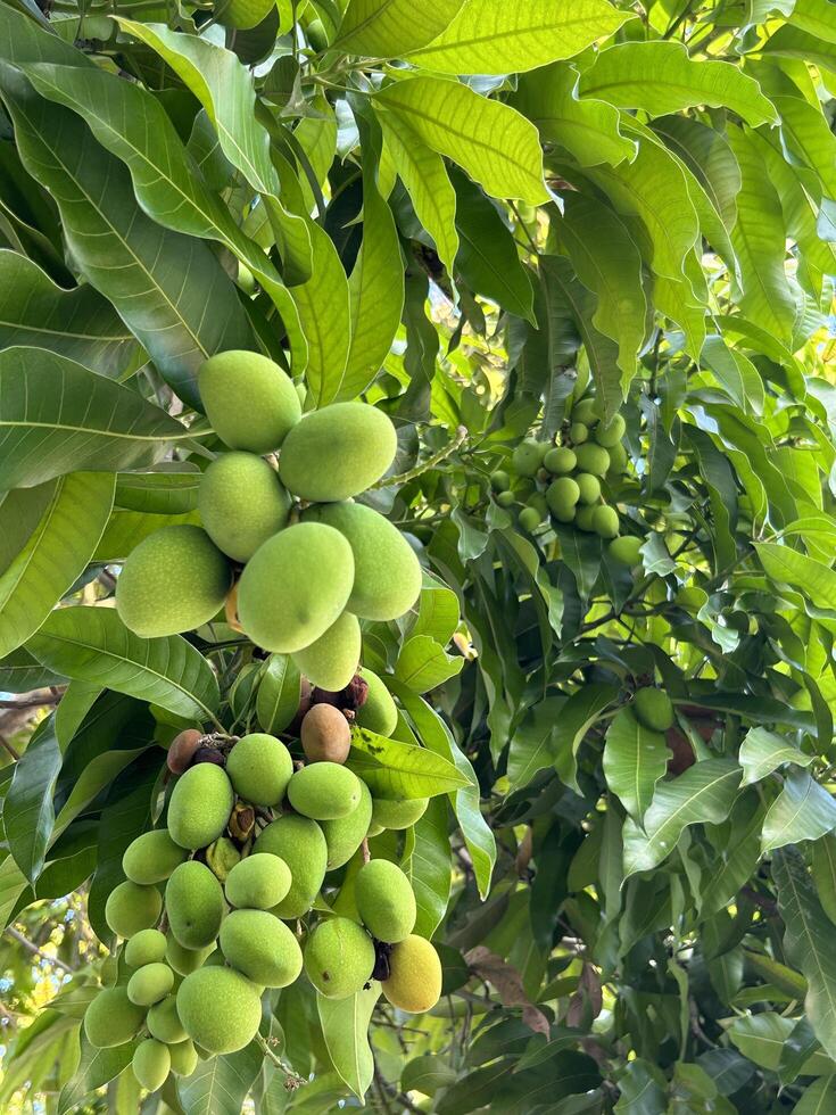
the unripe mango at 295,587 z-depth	77.5 centimetres.
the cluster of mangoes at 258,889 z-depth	91.8 centimetres.
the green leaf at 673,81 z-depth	124.7 centimetres.
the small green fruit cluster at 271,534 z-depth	82.1 centimetres.
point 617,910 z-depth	155.5 centimetres.
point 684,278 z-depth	118.3 centimetres.
